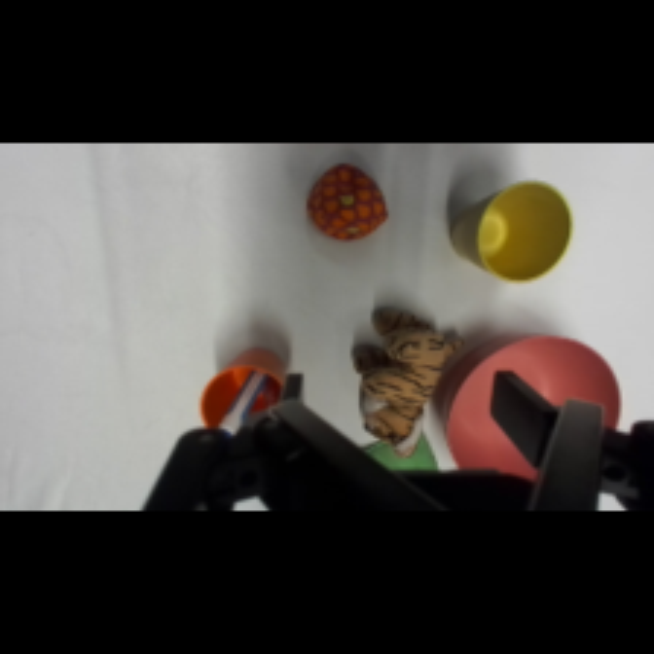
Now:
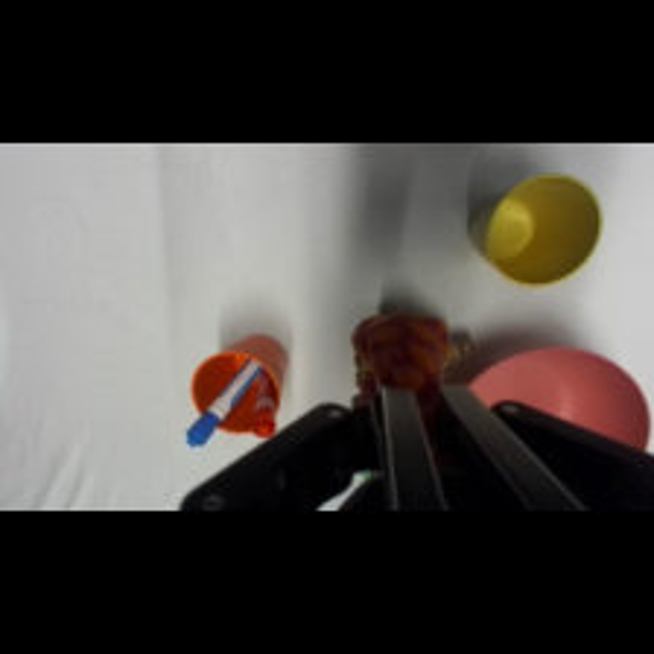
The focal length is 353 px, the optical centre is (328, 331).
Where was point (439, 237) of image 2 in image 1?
[424, 243]
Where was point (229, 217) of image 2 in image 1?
[221, 234]
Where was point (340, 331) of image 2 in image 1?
[337, 338]
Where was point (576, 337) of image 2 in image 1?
[550, 326]
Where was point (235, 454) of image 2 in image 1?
hidden
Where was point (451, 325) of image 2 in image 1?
[440, 325]
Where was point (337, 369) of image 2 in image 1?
[336, 375]
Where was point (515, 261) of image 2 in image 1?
[494, 261]
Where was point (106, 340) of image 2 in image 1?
[94, 368]
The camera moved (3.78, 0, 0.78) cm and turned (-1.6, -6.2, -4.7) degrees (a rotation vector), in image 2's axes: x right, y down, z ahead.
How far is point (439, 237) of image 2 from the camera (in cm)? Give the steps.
Same point in image 1: (424, 243)
Lens distortion: small
Corrected for the turn = (424, 243) rotated by (1.6, 6.2, 4.7) degrees = (475, 239)
Parallax in x = 475 - 439 = 36 px
Pixels from centre = 475 - 328 = 147 px
Depth = (focal length · move right - pixels from centre · move ahead) / parallax = (353 · 3.78 - 147 · 0.78) / 36 = (1334.34 - 114.66) / 36 = 1219.68 / 36 = 33.9 cm
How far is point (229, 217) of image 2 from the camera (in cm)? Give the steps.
Same point in image 1: (221, 234)
Lens distortion: small
Corrected for the turn = (221, 234) rotated by (1.6, 6.2, 4.7) degrees = (269, 219)
Parallax in x = 269 - 229 = 40 px
Pixels from centre = 269 - 328 = -59 px
Depth = (focal length · move right - pixels from centre · move ahead) / parallax = (353 · 3.78 - (-59) · 0.78) / 40 = (1334.34 - (-46.02)) / 40 = 1380.36 / 40 = 34.5 cm
